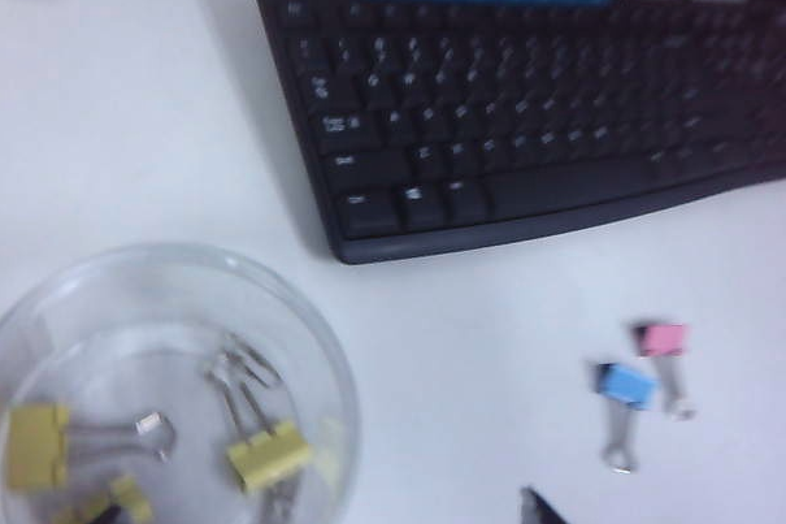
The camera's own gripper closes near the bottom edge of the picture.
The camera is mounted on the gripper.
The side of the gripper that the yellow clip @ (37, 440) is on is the left.
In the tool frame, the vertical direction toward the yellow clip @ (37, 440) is down.
